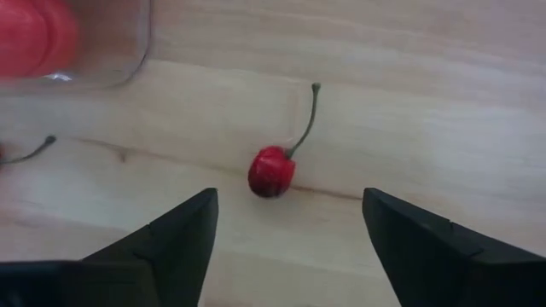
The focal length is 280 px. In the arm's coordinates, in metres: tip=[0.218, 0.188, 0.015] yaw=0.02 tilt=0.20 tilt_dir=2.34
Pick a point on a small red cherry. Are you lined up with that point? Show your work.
Small red cherry: at (273, 171)
Where the gripper would land: (301, 180)
Offset right in the picture ≈ -0.011 m
Offset up in the picture ≈ 0.008 m
Picture right, in the arm's axes = (cos(yaw), sin(yaw)) = (cos(0.02), sin(0.02)) = (1.000, 0.020)
Picture up, in the arm's axes = (-sin(yaw), cos(yaw)) = (-0.020, 1.000)
Move = offset right × picture right + offset up × picture up = -0.011 × (1.000, 0.020) + 0.008 × (-0.020, 1.000) = (-0.011, 0.008) m
Target = tip + move = (0.218, 0.188) + (-0.011, 0.008) = (0.207, 0.196) m
Length of the move = √((-0.011)² + 0.008²) = 0.014 m
Lined up (within 0.02 m)? 0.014 < 0.02, so yes
